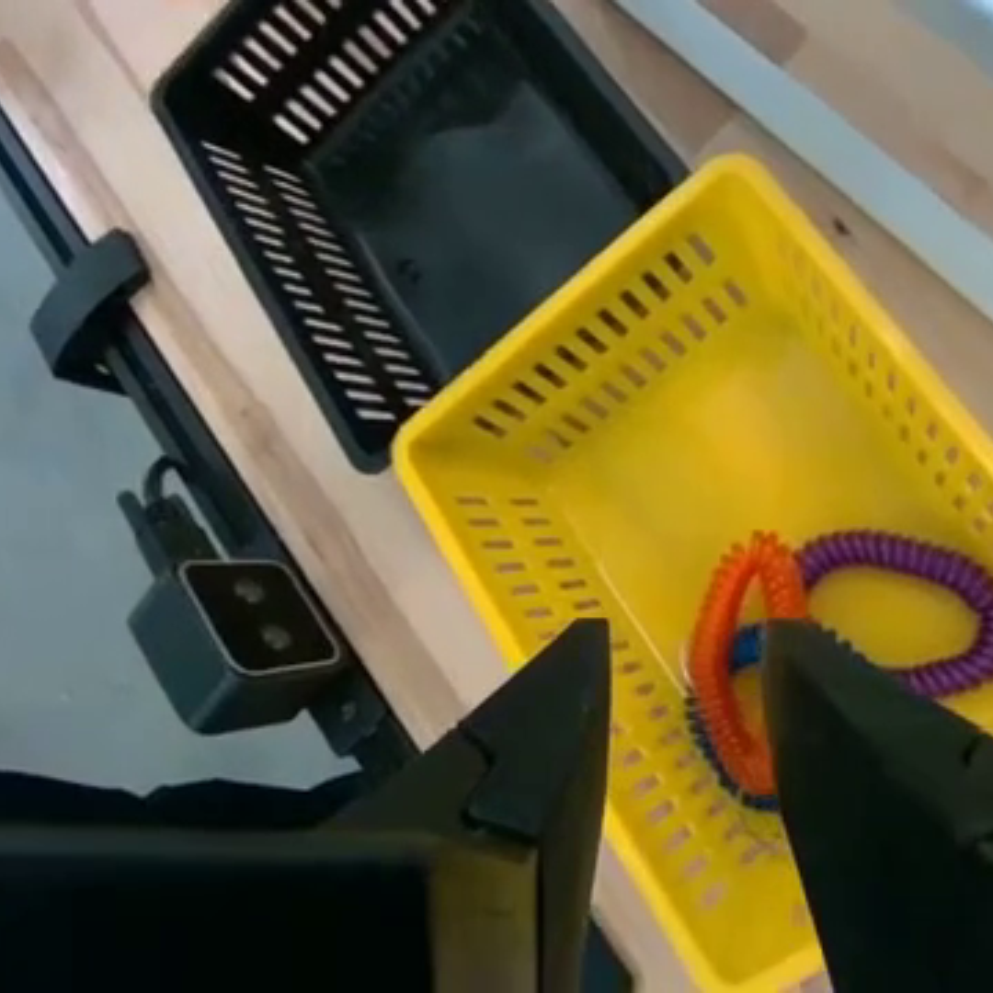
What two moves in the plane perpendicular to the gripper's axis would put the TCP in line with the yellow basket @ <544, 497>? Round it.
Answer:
Left 3 centimeters, down 4 centimeters
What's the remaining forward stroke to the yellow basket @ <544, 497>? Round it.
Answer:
Roughly 16 centimeters
